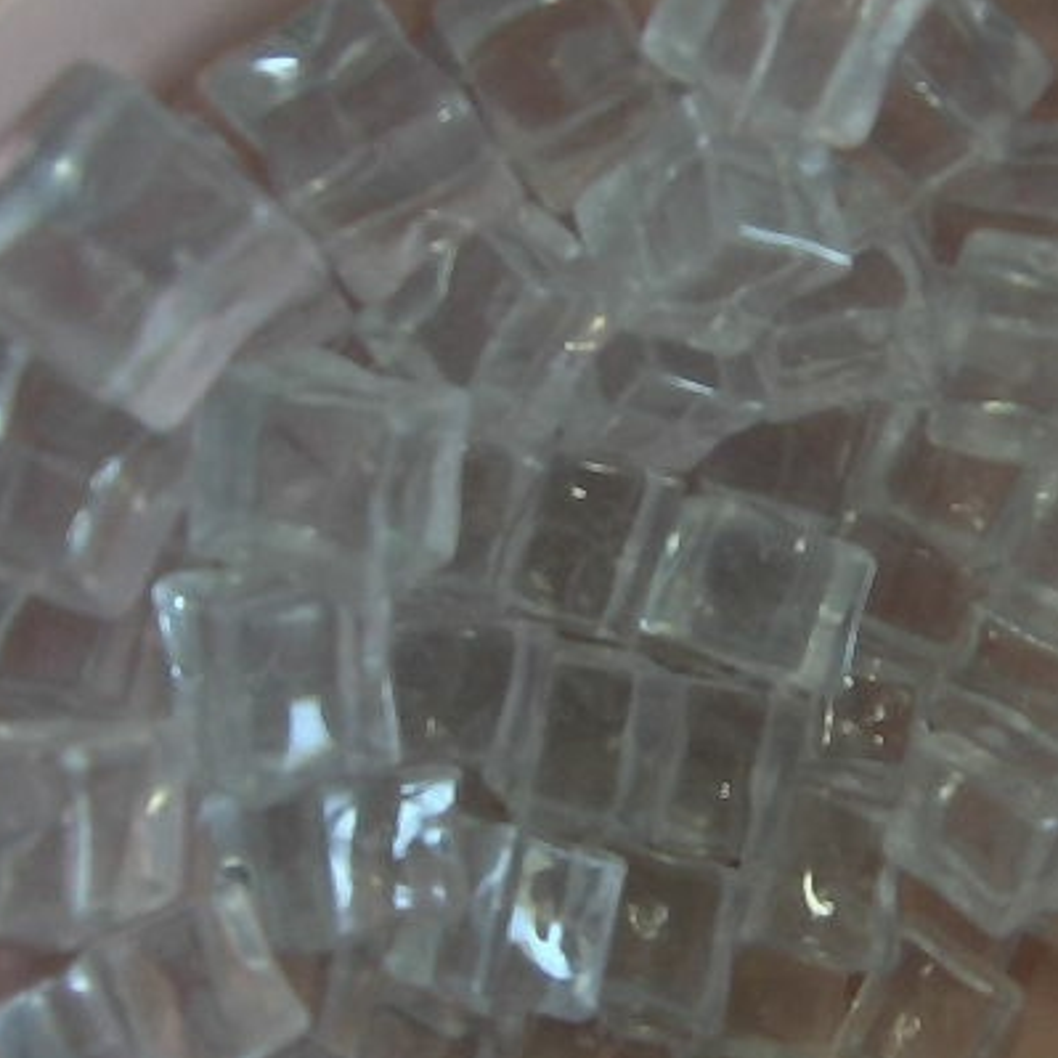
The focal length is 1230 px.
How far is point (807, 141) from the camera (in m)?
0.143
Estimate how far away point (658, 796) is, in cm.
16.9
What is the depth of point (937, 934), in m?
0.185
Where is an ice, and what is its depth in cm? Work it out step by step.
Position in the image: (35, 833)
Edges: (22, 722), (22, 942)
Size in the image = 942 − 722 = 220 px
Physical size ≈ 2.2 cm
Depth = focal length × physical size ÷ size in the image = 1230 × 2.2 ÷ 220 = 12.3 cm
